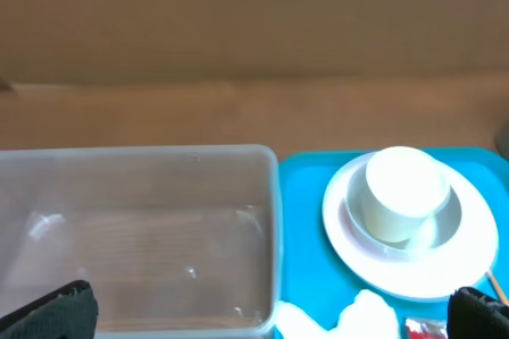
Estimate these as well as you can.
Q: From this photo, how wide is the small cup @ column 405, row 188? No need to be exact.
A: Approximately 97 millimeters.
Q: From the camera, how far is the small cup @ column 405, row 188? No need to be exact.
A: Approximately 345 millimeters.
